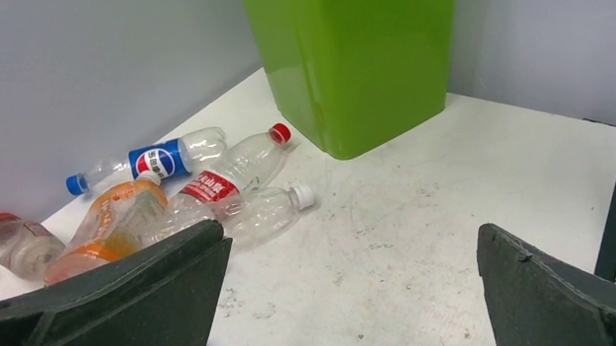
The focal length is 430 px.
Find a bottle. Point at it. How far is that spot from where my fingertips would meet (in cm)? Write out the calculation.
Where the fingertips would meet: at (349, 230), depth ≈ 14.9 cm
Bottle: at (176, 157), depth ≈ 62.7 cm
Forward = object depth - fingertip depth = 62.7 - 14.9 = 47.8 cm
Right of the fingertips ≈ -27.1 cm
Down from the fingertips ≈ -5.3 cm
Straight-line distance = sqrt(forward^2 + right^2 + down^2) = sqrt(47.8^2 + (-27.1)^2 + (-5.3)^2) = 55.2 cm
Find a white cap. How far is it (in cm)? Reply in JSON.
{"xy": [300, 190], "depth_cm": 56.5}
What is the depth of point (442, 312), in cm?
45.4
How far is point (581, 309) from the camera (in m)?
0.077
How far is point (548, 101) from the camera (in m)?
0.760
